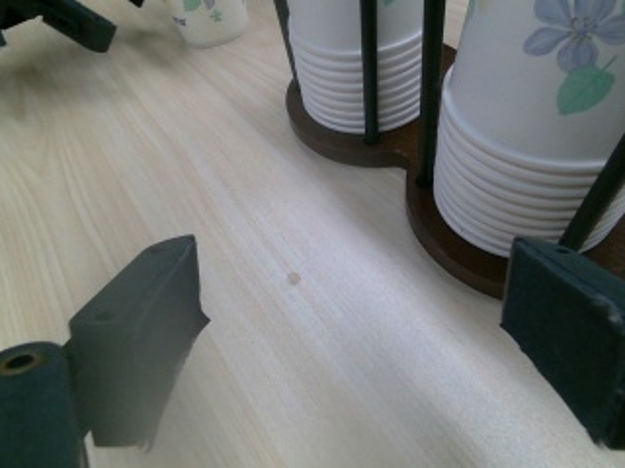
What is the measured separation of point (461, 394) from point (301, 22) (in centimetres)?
16.5

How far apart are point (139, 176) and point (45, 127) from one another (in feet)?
0.337

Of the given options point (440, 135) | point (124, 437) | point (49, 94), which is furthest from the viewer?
point (49, 94)

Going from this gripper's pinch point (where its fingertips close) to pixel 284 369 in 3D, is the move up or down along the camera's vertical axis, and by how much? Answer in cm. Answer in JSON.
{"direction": "down", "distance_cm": 4.6}

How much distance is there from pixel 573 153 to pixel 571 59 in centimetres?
2.7

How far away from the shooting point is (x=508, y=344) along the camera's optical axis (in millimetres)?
156

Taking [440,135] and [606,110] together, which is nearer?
[606,110]

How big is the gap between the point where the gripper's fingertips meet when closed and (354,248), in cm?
7.9

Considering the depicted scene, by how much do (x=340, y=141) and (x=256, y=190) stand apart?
0.050 meters

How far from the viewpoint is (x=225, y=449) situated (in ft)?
0.496

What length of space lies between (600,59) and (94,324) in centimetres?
12.0

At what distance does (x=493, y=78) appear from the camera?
0.392 ft

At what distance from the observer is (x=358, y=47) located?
17.9cm

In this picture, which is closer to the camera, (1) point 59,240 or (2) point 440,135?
(2) point 440,135

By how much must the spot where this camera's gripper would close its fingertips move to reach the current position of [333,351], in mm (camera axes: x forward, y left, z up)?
(53, 1, -40)

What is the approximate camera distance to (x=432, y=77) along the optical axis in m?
0.144

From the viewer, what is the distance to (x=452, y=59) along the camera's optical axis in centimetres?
24.3

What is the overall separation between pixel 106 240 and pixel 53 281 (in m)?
0.031

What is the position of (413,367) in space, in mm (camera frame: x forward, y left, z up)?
(157, -37, -50)

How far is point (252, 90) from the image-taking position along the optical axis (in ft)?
0.906

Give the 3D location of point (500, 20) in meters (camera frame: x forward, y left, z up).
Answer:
(0.109, -0.049, 0.055)

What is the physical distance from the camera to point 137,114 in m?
0.282

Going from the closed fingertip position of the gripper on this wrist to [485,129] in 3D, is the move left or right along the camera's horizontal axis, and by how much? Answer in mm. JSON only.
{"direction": "right", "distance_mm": 44}

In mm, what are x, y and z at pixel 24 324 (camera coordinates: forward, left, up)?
(196, 134, -42)

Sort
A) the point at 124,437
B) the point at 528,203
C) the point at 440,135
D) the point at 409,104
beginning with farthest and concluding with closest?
the point at 409,104 > the point at 440,135 > the point at 528,203 > the point at 124,437

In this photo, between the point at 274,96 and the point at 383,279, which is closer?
the point at 383,279

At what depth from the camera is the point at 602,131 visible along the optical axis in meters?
0.111
